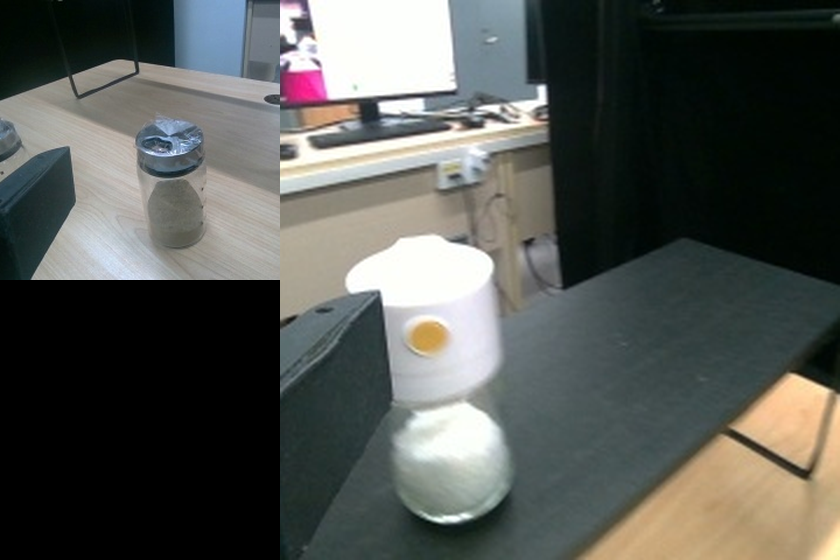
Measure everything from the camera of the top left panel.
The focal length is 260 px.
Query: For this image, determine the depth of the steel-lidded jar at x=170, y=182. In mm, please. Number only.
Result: 227
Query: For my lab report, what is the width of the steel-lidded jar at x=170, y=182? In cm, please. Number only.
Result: 6.3
